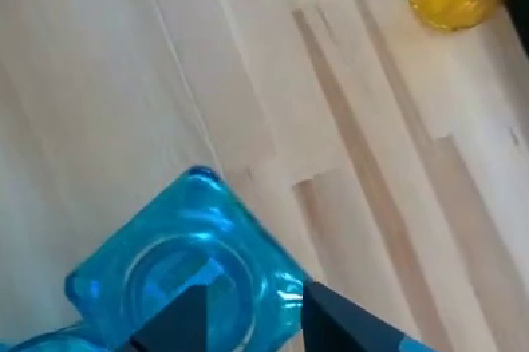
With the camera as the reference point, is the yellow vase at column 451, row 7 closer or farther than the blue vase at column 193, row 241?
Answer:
Farther
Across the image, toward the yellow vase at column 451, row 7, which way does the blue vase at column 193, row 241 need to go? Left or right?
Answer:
Right
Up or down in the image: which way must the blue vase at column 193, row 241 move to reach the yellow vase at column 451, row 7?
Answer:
Up
